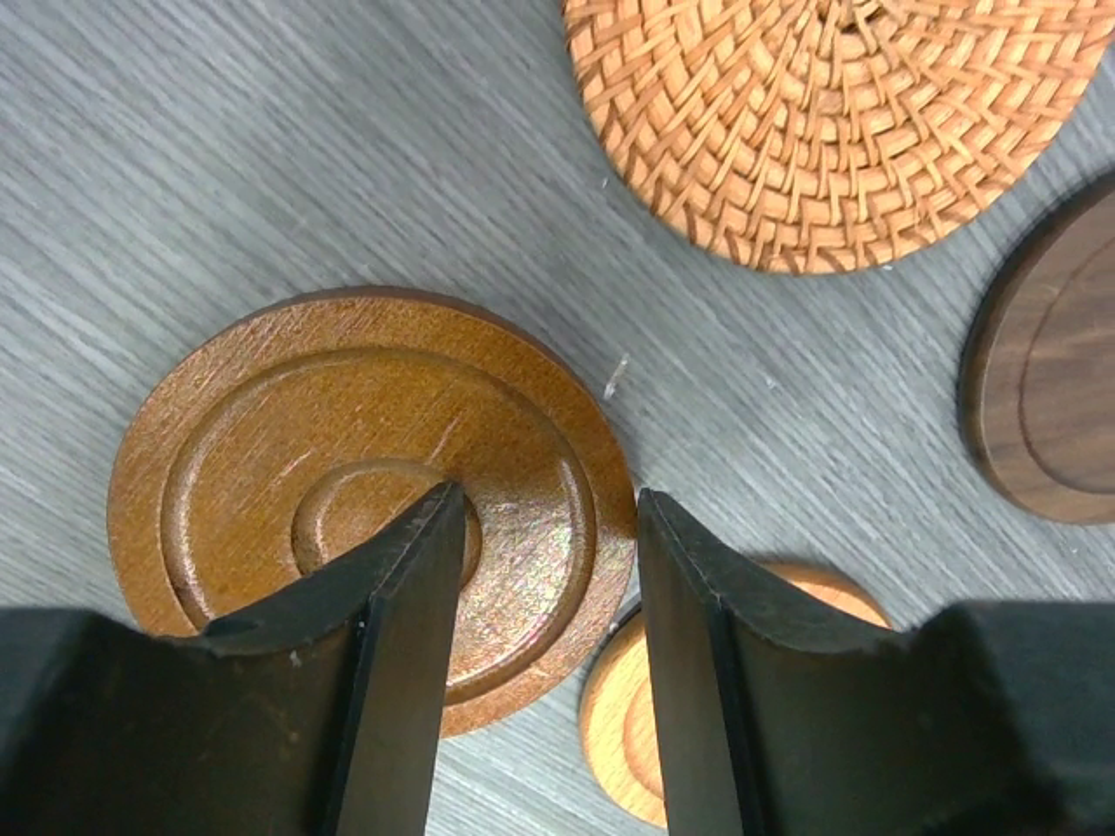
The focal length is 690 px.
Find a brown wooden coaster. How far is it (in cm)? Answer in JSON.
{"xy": [335, 404], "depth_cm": 13.6}
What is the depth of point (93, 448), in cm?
14.1
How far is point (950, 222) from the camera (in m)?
0.138
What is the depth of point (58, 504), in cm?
14.5
